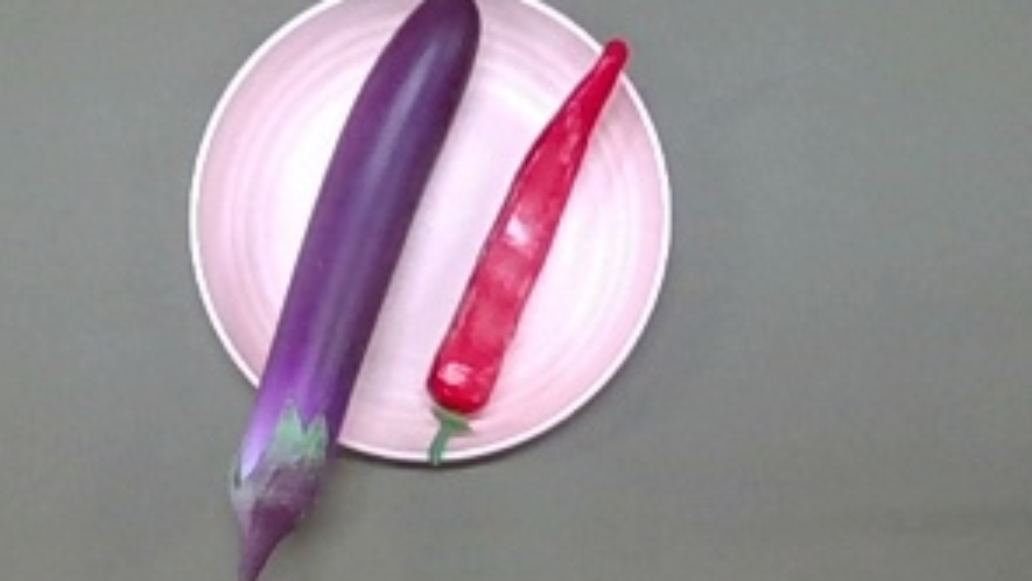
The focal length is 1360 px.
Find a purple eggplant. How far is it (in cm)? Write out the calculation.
Location: (414, 92)
Edges: (295, 266), (384, 298)
Apparent size = sqrt((384 - 295)^2 + (298 - 266)^2) = 95 px
Physical size: about 3.7 cm
Depth = focal length * physical size / apparent size = 1360 * 3.7 / 95 = 53.0 cm
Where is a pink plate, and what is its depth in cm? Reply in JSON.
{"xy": [274, 131], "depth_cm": 56.5}
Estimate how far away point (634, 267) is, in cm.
55.5
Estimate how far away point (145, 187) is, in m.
0.581
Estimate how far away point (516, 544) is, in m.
0.581
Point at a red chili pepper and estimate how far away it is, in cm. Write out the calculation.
Location: (467, 365)
Edges: (430, 458), (582, 81)
Apparent size = sqrt((582 - 430)^2 + (458 - 81)^2) = 406 px
Physical size: about 16.2 cm
Depth = focal length * physical size / apparent size = 1360 * 16.2 / 406 = 54.3 cm
